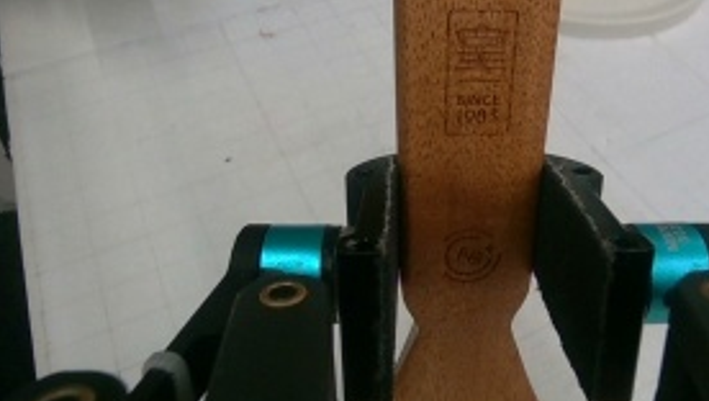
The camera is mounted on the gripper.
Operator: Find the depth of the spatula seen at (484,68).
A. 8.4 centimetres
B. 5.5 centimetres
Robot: A.
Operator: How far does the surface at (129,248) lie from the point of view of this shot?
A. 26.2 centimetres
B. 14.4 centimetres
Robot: A.
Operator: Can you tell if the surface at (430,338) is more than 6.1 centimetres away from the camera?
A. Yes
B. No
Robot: A.
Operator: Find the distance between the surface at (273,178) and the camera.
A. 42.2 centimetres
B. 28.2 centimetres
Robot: B.
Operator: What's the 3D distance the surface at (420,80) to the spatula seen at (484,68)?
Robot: 1.0 centimetres
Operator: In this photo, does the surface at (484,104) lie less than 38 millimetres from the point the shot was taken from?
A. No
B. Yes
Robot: A.
